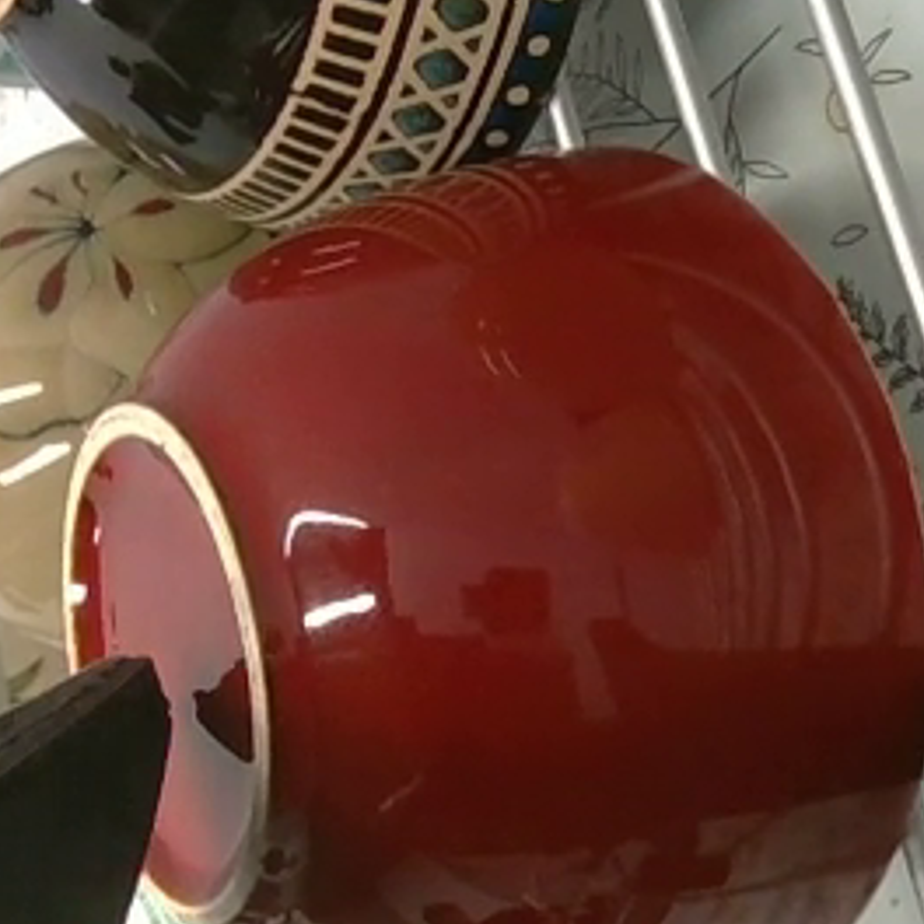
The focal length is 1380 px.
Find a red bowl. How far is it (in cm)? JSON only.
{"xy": [498, 519], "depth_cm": 13.1}
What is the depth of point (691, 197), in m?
0.154
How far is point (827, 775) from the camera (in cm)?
14.1
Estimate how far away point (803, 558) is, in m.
0.138
